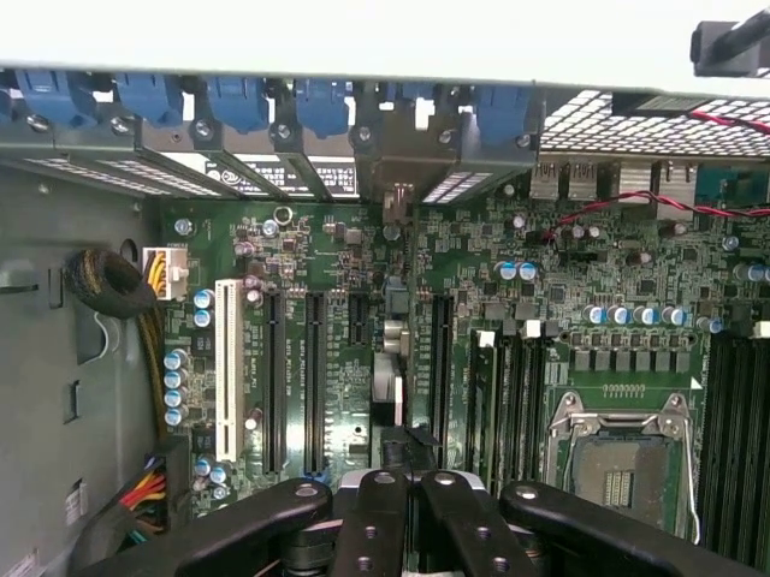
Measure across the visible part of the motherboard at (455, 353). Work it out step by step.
Real size ≈ 28.4 cm
Opposite edges: (166, 339), (730, 368)
Size in the image = sqrt((730 - 166)^2 + (368 - 339)^2) = 565 px
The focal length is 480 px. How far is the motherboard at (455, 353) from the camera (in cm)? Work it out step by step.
Depth = focal length * real size / size in the image = 480 * 28.4 / 565 = 24.1 cm
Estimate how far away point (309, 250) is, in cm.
23.0
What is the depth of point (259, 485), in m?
0.24
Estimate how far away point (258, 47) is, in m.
0.08
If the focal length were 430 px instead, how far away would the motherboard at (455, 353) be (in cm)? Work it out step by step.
Depth = focal length * real size / size in the image = 430 * 28.4 / 565 = 21.6 cm
